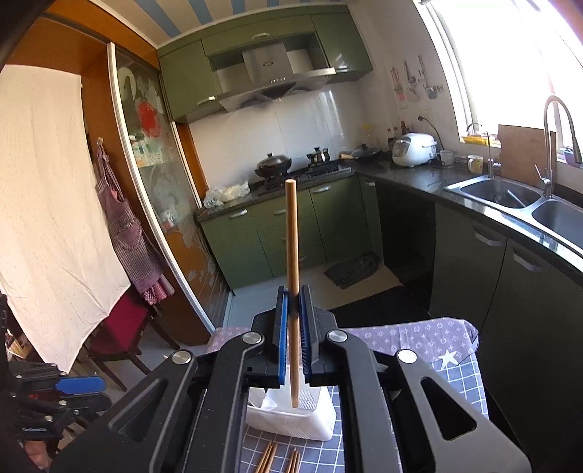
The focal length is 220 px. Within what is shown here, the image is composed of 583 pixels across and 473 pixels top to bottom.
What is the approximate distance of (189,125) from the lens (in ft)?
5.987

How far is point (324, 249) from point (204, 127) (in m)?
1.607

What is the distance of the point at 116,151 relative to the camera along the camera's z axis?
893 mm

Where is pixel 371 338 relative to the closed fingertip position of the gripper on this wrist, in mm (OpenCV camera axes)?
(167, 165, 279)

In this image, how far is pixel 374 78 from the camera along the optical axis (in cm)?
152.3

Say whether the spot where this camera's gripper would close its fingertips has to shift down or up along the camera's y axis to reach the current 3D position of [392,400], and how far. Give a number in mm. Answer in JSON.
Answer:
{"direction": "down", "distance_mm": 18}

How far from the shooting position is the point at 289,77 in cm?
138.8

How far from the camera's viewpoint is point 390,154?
1.591 metres

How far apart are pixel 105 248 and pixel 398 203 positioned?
5.410 feet

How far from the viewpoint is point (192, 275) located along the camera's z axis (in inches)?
53.66

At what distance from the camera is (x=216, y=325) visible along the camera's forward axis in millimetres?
1461

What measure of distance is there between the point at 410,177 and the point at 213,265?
1.586 metres

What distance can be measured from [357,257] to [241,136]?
155.6 centimetres

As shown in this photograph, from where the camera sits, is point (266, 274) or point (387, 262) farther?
point (266, 274)

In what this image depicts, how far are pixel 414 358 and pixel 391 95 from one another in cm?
204.9

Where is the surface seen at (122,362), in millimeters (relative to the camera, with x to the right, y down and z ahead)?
(-1481, 1084, 1352)

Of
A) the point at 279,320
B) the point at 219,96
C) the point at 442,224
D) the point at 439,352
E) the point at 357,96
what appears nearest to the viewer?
the point at 279,320

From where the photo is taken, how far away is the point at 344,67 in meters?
1.424

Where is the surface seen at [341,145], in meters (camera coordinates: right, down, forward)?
(0.510, -0.935, 2.046)

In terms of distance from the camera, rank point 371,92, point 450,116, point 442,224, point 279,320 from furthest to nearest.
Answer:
point 371,92 → point 450,116 → point 442,224 → point 279,320

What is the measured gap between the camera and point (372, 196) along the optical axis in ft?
4.943

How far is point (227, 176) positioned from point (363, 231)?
1354 mm

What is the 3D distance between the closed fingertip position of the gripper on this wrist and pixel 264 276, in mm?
1829

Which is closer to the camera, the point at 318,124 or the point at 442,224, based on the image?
the point at 442,224

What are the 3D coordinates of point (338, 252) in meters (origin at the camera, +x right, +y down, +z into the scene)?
(0.420, 0.108, 1.896)

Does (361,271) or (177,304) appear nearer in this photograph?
(177,304)

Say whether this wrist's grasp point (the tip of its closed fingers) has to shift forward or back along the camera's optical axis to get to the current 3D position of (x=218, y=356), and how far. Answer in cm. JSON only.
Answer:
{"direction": "back", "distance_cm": 6.2}
